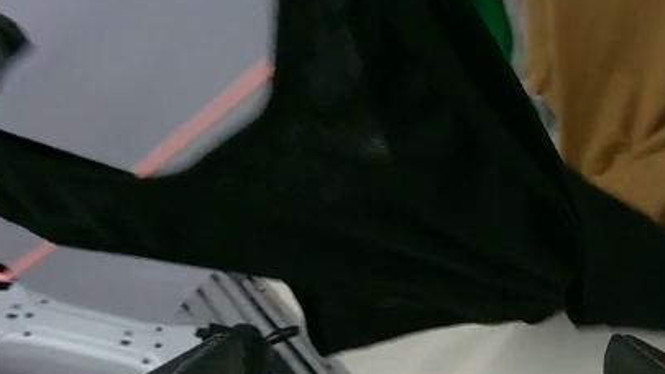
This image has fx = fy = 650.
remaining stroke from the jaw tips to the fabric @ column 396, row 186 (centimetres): 14
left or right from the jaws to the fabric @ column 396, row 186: left
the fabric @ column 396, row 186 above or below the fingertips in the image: above
